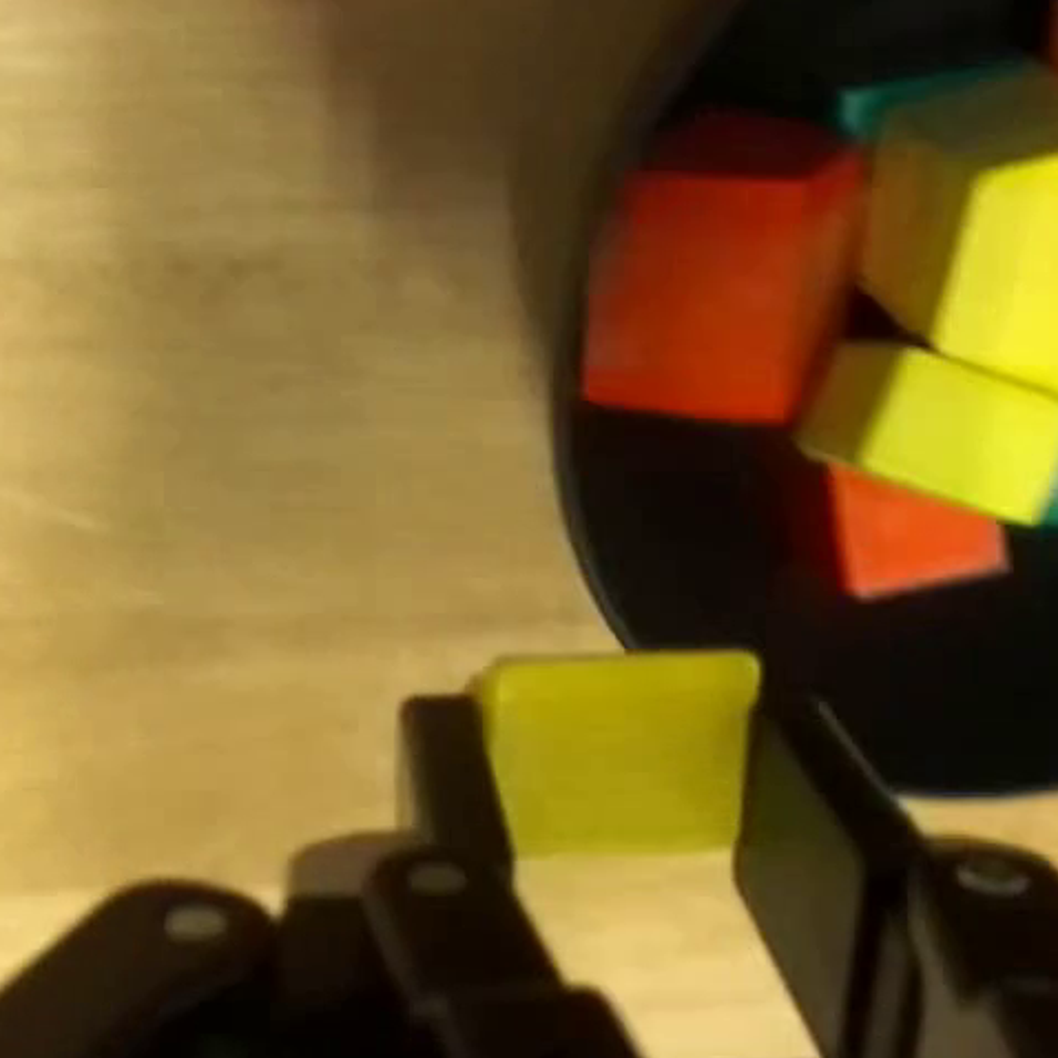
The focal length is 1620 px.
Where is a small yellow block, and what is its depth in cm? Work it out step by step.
Location: (620, 729)
Opposite edges: (615, 656), (621, 850)
Apparent span = √((621 − 615)² + (850 − 656)²) = 194 px
Actual span ≈ 2.0 cm
Depth = focal length × actual span ÷ apparent span = 1620 × 2.0 ÷ 194 = 16.7 cm
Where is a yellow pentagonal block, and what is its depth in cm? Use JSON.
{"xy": [1034, 249], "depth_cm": 22.4}
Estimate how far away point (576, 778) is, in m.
0.160
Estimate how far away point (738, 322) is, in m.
0.250
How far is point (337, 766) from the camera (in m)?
0.353
